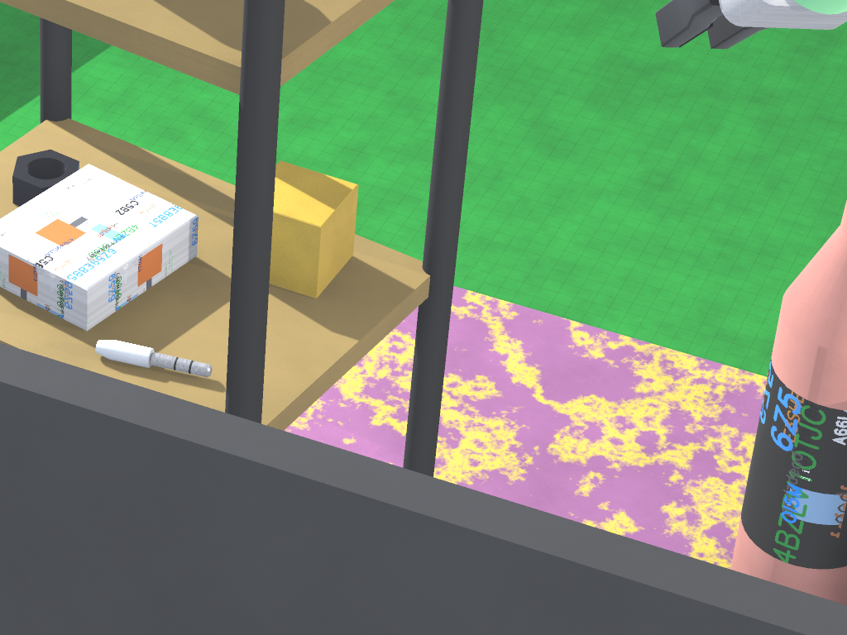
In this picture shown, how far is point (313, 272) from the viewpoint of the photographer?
4.434 feet

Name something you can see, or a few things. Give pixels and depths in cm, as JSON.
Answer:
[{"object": "box", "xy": [93, 245], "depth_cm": 133.7}]

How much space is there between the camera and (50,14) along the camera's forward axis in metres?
1.189

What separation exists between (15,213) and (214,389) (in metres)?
0.147

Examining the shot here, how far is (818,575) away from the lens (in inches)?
58.84

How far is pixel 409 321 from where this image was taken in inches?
67.55

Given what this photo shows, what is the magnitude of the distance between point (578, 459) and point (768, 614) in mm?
725

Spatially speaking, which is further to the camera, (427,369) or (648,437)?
(648,437)

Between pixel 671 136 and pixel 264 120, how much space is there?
237.5 cm

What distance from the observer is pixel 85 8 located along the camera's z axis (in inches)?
46.32

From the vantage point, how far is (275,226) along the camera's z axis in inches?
52.99

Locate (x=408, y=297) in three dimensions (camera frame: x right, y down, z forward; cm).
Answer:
(-0.8, -1.0, 136.9)

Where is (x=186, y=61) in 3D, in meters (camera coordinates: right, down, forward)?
(-0.101, -0.109, 1.161)

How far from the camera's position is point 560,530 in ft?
3.015

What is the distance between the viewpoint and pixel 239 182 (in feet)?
3.832

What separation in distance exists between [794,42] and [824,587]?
2.285 metres

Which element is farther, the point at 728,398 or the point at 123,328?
the point at 728,398
